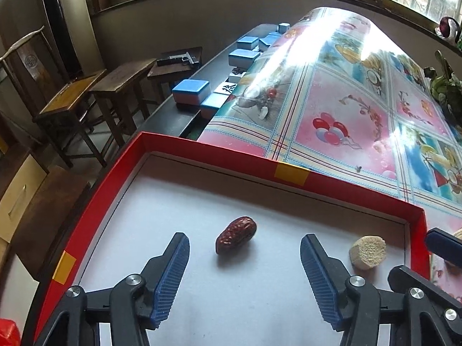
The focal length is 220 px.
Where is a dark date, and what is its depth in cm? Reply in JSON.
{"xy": [242, 228], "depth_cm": 14.4}
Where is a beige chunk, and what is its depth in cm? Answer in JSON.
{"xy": [368, 251], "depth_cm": 13.7}
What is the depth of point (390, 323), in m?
0.061
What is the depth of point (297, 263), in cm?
14.6
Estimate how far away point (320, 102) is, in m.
0.232
